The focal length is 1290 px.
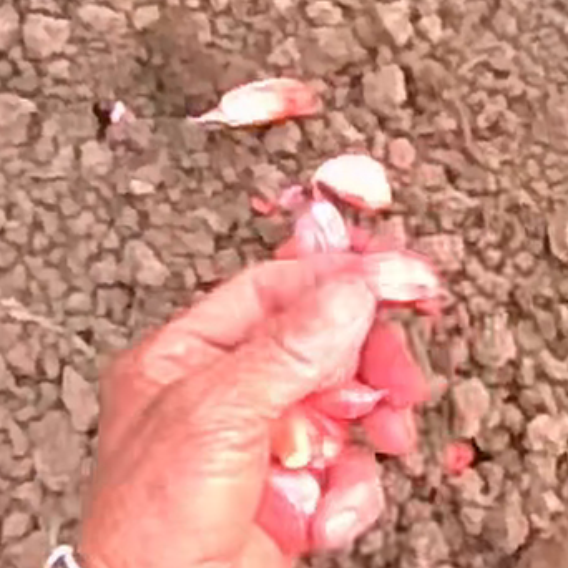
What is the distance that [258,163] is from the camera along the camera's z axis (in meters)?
0.462

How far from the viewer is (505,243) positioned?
455 millimetres

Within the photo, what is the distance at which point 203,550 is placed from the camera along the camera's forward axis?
33.3cm

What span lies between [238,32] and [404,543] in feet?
0.630

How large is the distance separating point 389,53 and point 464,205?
0.060m

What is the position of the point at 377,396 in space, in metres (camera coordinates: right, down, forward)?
(0.027, 0.032, 0.374)

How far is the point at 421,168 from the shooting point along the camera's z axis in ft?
1.500

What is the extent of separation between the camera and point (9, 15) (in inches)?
18.76

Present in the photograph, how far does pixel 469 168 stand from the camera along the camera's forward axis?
1.497 feet

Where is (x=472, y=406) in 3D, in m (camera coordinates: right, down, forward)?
(0.065, 0.042, 0.445)

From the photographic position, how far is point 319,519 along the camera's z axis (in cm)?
37.4

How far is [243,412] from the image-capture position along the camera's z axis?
1.112 feet

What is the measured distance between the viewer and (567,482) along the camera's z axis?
44.7cm

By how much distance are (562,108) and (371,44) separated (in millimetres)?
72

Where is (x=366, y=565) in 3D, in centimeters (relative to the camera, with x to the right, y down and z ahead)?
(2.9, 9.9, 46.4)
